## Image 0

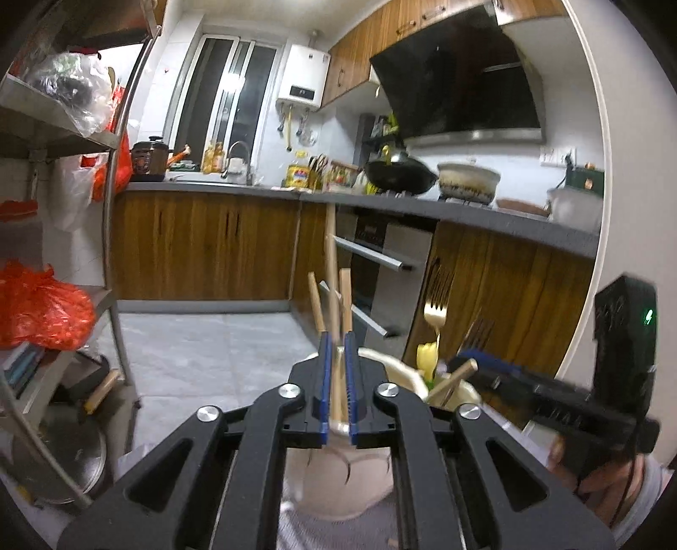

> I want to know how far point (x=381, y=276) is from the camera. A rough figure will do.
Roughly 83 cm.
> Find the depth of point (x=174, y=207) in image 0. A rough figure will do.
Roughly 119 cm.
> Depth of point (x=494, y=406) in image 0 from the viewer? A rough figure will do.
Roughly 44 cm.
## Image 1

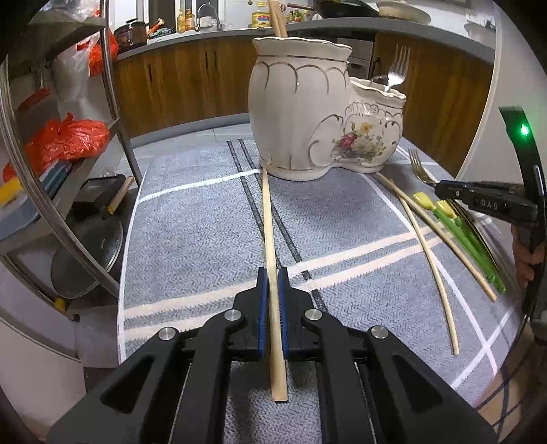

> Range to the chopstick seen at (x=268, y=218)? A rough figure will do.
Roughly 16 cm.
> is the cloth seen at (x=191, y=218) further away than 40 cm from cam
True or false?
False.
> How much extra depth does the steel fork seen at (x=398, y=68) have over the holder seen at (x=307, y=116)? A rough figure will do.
Roughly 3 cm.
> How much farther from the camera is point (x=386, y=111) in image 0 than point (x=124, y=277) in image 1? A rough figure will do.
140 cm.
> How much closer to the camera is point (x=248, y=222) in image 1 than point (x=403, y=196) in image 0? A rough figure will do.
95 cm.
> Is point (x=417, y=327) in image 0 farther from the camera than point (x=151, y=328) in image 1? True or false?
True.
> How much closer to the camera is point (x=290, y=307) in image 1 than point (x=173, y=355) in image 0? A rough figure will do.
93 cm.
